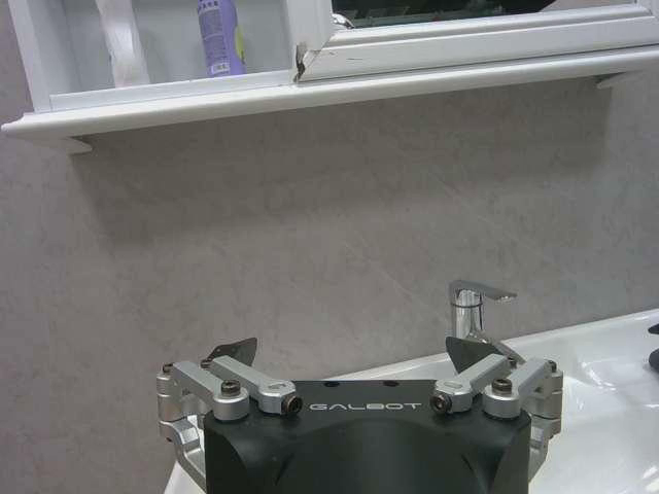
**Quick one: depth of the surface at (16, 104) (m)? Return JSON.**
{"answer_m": 0.496}

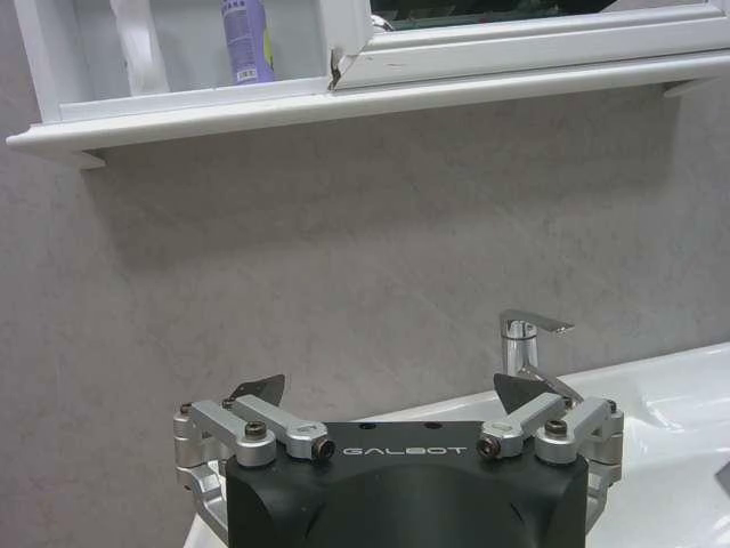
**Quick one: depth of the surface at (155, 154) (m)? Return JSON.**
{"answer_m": 0.520}

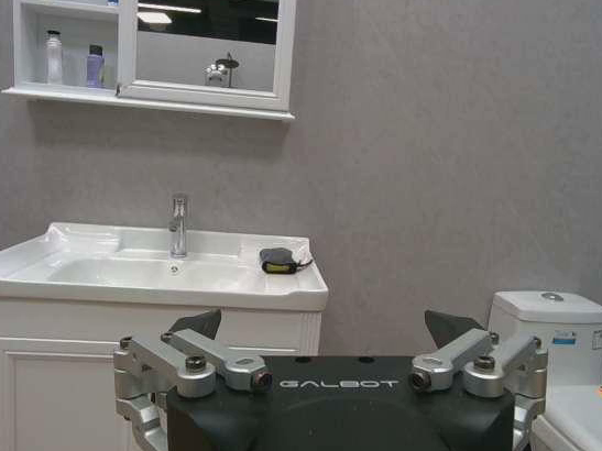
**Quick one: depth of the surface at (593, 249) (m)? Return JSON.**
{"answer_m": 1.520}

